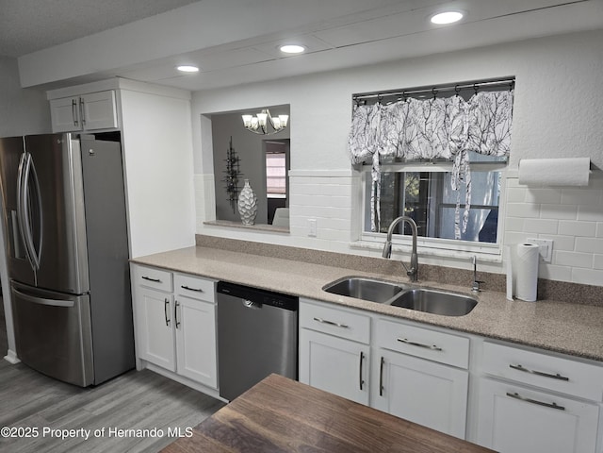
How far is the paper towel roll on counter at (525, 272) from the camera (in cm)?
200.6
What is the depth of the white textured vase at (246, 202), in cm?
327.5
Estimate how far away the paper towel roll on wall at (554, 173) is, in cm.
188.8
